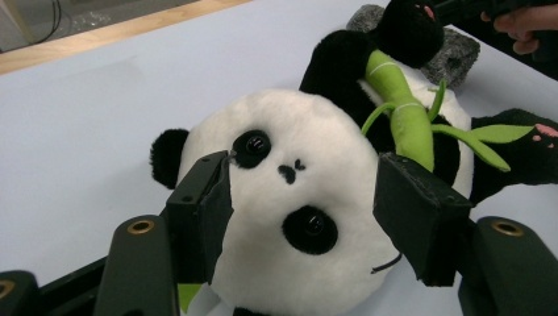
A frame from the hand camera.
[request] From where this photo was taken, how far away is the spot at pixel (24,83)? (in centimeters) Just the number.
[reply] 27.0
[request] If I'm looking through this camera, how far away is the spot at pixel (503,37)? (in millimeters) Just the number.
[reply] 463
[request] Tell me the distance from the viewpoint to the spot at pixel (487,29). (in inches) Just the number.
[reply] 18.5
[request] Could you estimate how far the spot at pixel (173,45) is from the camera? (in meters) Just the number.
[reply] 0.336
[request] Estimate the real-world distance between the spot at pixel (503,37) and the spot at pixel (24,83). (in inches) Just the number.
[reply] 25.7
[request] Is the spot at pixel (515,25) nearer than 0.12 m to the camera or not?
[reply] No.
